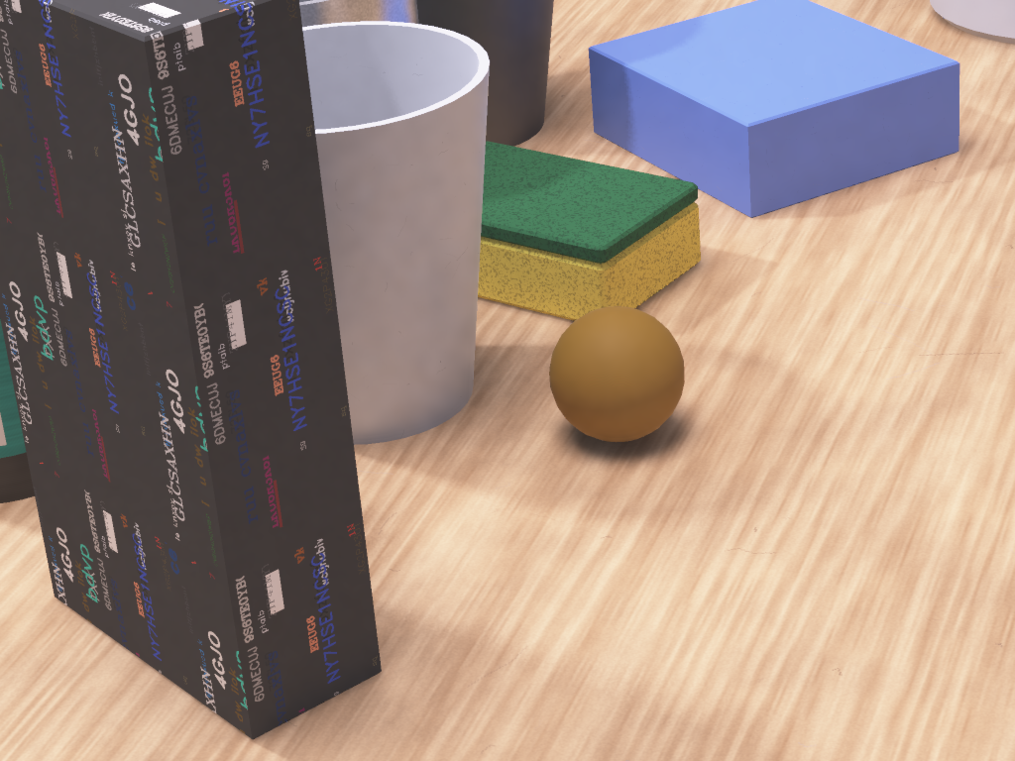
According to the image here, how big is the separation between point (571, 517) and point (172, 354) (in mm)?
163

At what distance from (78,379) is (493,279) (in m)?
0.229

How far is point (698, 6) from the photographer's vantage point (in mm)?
1059

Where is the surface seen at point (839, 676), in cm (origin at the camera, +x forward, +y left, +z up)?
(60.6, -8.3, -7.4)

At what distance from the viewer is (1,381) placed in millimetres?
700

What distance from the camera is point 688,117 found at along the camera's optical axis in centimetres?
87.1

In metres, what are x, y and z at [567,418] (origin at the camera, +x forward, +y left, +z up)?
(0.712, -0.018, -0.011)

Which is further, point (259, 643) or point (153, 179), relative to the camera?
point (259, 643)

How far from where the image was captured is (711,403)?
737 millimetres

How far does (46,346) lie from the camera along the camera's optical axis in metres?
0.611

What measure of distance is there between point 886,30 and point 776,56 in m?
0.136

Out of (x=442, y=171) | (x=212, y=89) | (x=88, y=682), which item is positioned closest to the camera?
(x=212, y=89)

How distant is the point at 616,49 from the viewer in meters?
0.915

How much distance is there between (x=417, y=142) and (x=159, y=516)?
0.145 meters

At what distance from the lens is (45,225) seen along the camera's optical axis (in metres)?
0.587

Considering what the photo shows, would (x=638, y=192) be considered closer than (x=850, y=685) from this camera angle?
No

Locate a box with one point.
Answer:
[775, 102]

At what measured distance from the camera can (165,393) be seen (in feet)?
1.866
